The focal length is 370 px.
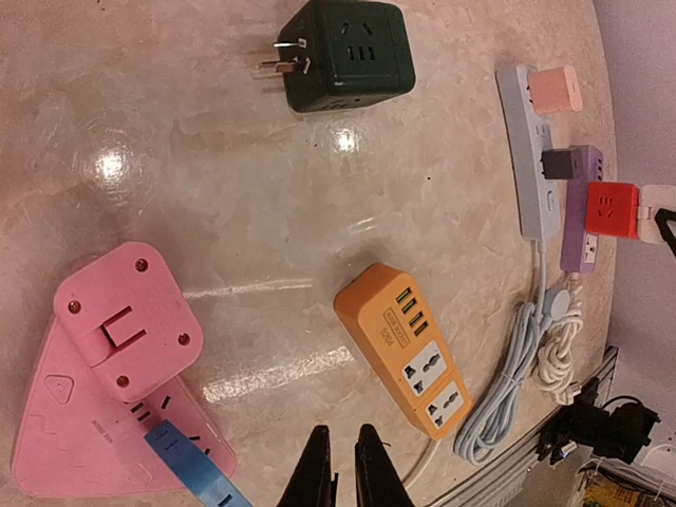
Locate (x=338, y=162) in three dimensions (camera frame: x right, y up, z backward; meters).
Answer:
(0.000, 0.060, -0.238)

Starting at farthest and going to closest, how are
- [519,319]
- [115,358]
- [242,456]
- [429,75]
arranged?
[519,319] → [429,75] → [242,456] → [115,358]

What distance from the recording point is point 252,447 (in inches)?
9.15

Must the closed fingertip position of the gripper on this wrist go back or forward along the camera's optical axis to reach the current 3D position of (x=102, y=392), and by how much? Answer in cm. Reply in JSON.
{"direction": "forward", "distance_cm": 5.3}

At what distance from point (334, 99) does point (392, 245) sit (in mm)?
118

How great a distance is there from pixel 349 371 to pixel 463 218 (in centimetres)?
15.7

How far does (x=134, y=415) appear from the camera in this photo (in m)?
0.158

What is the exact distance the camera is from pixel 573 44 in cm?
39.5

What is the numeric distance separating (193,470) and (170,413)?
0.053 m

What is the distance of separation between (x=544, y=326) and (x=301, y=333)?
0.858 ft

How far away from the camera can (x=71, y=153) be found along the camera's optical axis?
0.518 ft

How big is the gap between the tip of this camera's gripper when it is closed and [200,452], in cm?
7.8

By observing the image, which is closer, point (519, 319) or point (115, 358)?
point (115, 358)

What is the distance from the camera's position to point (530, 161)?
1.020ft

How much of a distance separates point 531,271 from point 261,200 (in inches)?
11.98

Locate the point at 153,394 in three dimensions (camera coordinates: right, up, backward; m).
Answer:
(-0.094, -0.071, -0.165)

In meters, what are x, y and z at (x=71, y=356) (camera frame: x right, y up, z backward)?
(-0.124, -0.048, -0.138)

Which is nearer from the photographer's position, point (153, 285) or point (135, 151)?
point (153, 285)

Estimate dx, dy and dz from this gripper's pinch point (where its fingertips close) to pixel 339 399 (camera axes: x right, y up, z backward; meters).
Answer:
(-0.001, -0.057, -0.169)

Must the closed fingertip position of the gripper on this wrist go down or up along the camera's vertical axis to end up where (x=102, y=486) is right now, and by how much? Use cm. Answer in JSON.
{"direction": "down", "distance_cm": 7.2}

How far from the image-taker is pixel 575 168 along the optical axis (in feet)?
0.948

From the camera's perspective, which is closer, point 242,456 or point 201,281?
point 201,281

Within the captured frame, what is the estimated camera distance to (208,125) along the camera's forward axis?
0.194 m

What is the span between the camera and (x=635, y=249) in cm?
54.4

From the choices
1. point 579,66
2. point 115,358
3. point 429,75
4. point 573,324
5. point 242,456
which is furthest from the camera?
point 579,66

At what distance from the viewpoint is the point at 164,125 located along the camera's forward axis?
0.596 feet

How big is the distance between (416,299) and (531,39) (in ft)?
1.103
